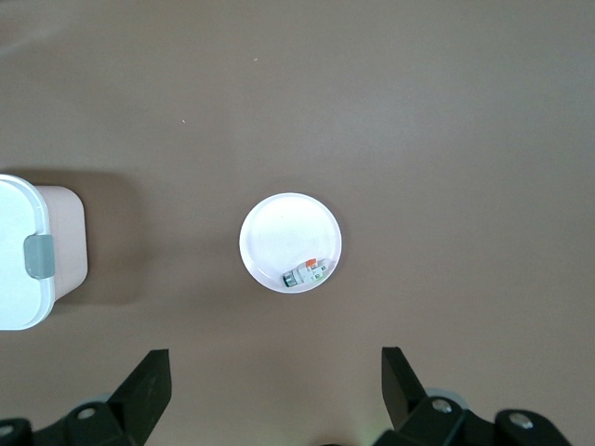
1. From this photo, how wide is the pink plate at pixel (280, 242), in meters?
Somewhere near 0.186 m.
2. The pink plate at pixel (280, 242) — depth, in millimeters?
Roughly 666 mm.
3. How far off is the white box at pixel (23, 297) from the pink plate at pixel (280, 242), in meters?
That's roughly 0.408 m.
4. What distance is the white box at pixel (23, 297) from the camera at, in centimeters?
I'd say 53.3 cm.
